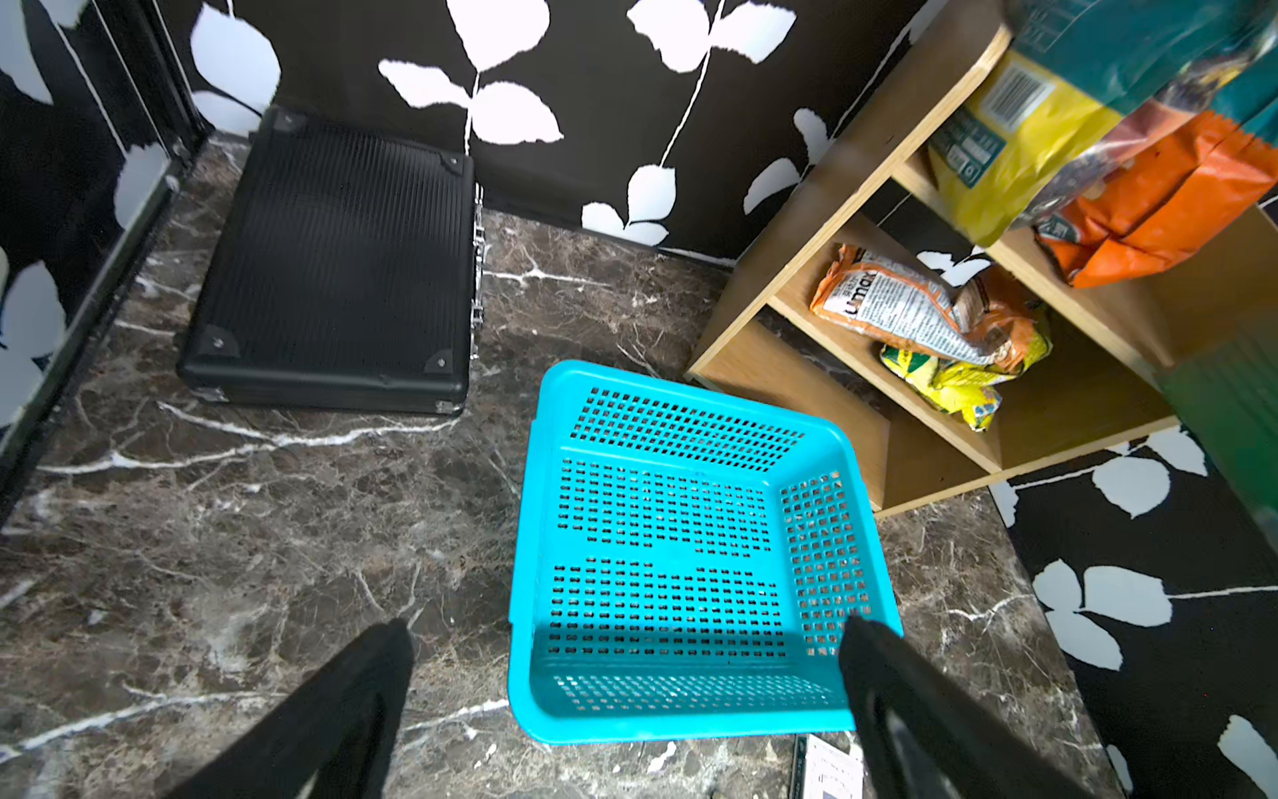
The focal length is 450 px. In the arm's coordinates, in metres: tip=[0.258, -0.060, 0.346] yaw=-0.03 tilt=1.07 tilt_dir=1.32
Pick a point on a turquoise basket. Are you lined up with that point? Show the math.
Turquoise basket: pixel (677, 726)
Going straight down, the gripper lands at: (469, 675)
Offset right in the picture ≈ 0.128 m
Offset up in the picture ≈ -0.027 m
Picture right, in the arm's axes = (cos(yaw), sin(yaw)) = (cos(-0.03), sin(-0.03)) = (1.000, -0.030)
Picture up, in the arm's axes = (-sin(yaw), cos(yaw)) = (0.030, 1.000)
Move = offset right · picture right + offset up · picture up = 0.128 · (1.000, -0.030) + (-0.027) · (0.030, 1.000) = (0.127, -0.031) m
Goal = tip + move = (0.258, -0.060) + (0.127, -0.031) = (0.385, -0.091) m
Distance to move = √(0.127² + (-0.031)²) = 0.131 m
Lined up (within 0.02 m)? 0.131 ≥ 0.02, so no
